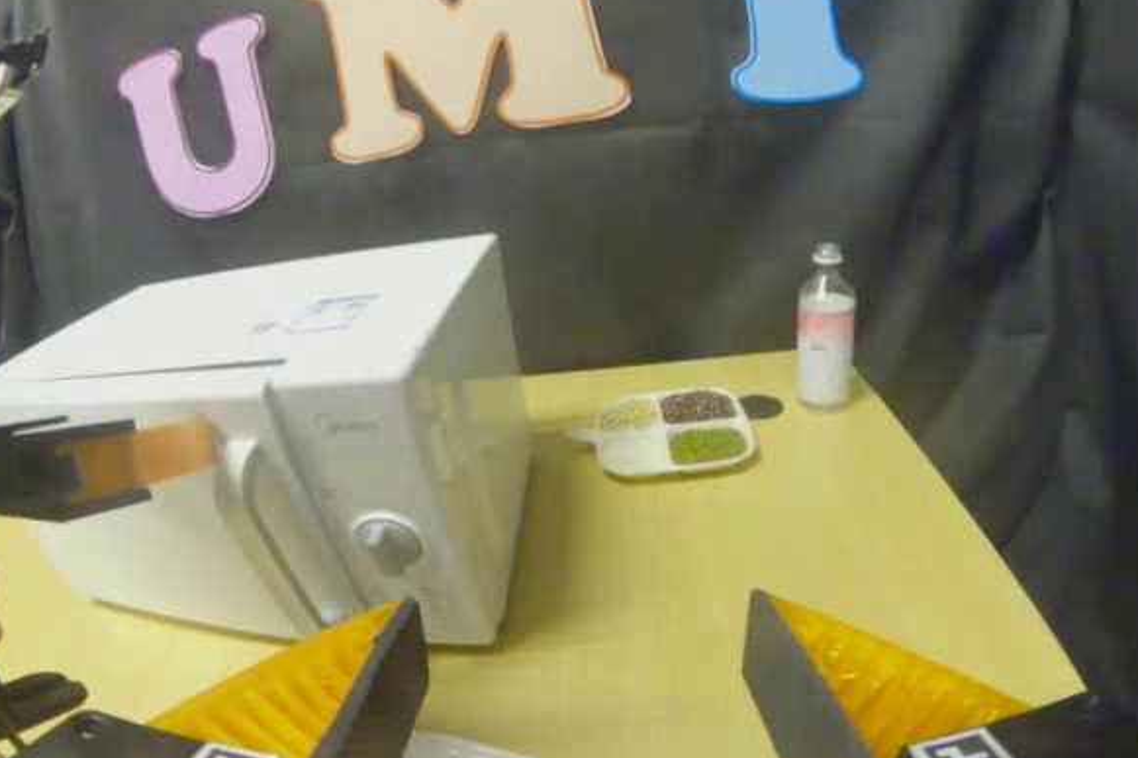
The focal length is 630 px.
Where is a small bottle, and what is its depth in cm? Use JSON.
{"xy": [829, 302], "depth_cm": 57.0}
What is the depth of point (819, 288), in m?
0.576
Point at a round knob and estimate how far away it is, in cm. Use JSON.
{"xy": [384, 537], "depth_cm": 32.5}
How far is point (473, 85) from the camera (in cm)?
63.3
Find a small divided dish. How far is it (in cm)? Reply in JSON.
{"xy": [663, 435], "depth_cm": 61.3}
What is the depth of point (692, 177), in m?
0.667
